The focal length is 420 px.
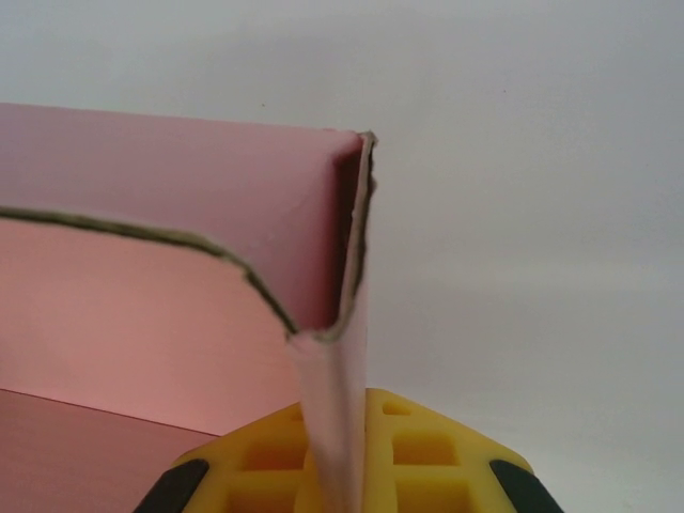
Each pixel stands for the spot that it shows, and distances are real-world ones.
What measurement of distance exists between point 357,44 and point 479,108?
0.360 ft

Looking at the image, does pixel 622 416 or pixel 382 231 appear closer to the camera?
pixel 622 416

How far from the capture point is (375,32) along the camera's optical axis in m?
0.315

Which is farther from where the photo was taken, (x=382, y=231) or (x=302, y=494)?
(x=382, y=231)

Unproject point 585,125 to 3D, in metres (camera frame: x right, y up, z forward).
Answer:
(0.148, 0.080, 0.254)

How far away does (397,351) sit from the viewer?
0.251 m

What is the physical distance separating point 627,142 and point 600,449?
0.569ft

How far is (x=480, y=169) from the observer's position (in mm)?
265

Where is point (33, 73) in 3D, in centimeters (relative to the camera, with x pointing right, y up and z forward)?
(-31.5, 18.5, 41.9)

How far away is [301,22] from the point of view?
33.7cm

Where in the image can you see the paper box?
(161, 300)

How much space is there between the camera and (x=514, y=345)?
9.21 inches

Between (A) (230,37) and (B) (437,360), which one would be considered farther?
(A) (230,37)

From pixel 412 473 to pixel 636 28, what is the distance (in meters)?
0.318

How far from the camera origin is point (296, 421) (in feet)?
0.252

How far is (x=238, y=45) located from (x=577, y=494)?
1.278 feet

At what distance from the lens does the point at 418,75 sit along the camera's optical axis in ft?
0.970

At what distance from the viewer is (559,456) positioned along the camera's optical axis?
0.214m
